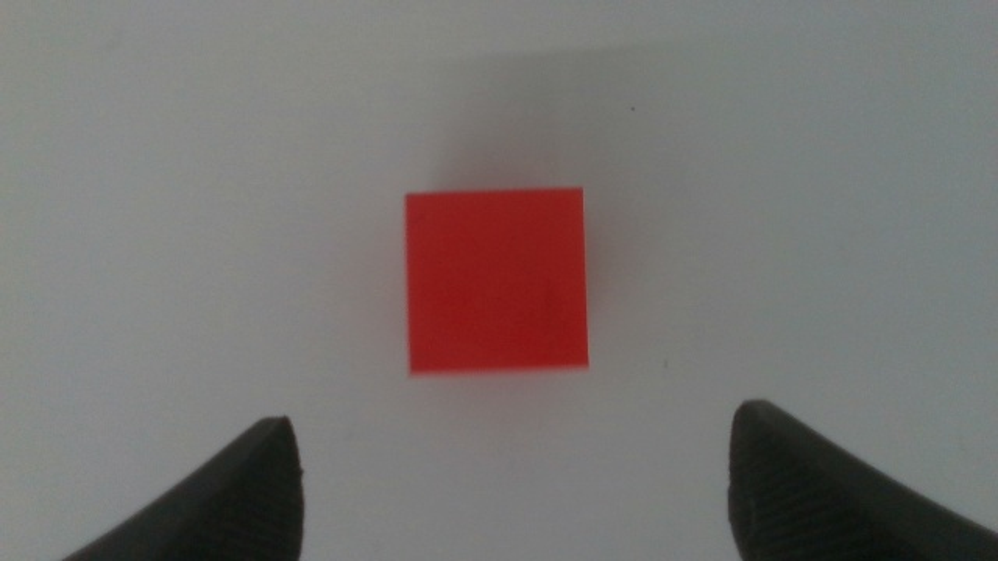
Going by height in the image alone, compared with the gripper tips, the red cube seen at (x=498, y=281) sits higher.
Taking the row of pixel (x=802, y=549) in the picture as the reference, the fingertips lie above it.
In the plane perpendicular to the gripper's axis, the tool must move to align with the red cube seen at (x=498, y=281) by 4 mm to the left and 3 mm up.
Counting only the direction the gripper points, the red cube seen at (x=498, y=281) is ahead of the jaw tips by 80 mm.
